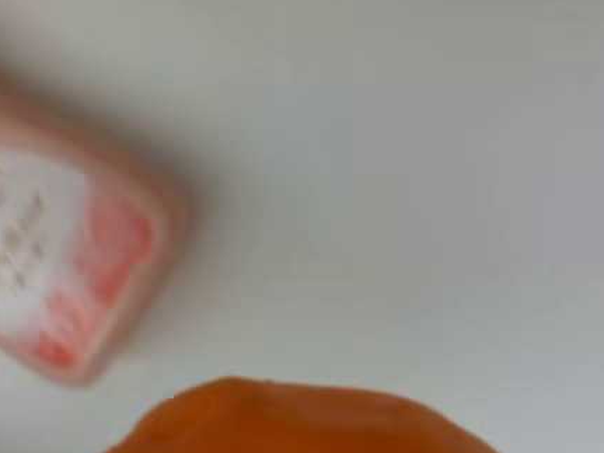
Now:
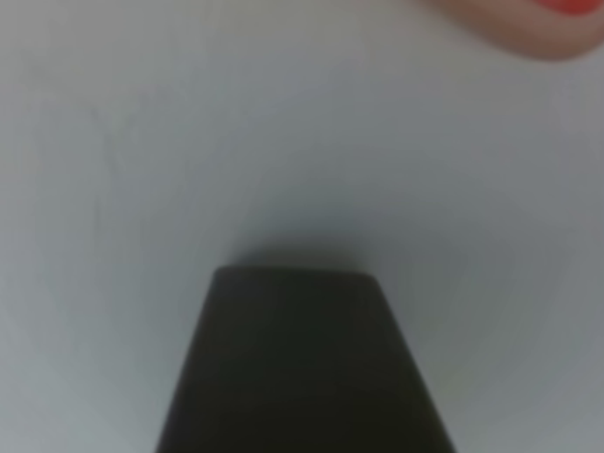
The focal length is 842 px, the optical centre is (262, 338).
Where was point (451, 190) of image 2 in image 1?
[52, 423]
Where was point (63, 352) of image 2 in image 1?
out of view
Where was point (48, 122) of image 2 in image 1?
out of view
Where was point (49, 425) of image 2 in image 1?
out of view
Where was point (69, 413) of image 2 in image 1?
out of view
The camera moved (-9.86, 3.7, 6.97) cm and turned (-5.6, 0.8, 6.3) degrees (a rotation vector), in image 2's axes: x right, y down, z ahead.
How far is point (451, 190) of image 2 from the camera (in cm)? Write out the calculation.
Same point in image 1: (52, 423)
Lens distortion: small
With the camera's turn undone = (52, 423) rotated by (5.6, -0.8, -6.3) degrees = (47, 364)
Shift in x = 47 - 451 = -404 px
Pixels from centre = 47 - 262 = -215 px
Depth = (focal length * move right - pixels from centre * move ahead) / shift = (842 * (-9.86) - (-215) * 6.97) / (-404) = (-8302.12 - (-1498.55)) / (-404) = -6803.57 / (-404) = 16.8 cm
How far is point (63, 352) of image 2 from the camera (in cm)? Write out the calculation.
Same point in image 1: out of view, so can't triangulate
Estimated depth: about 17.9 cm
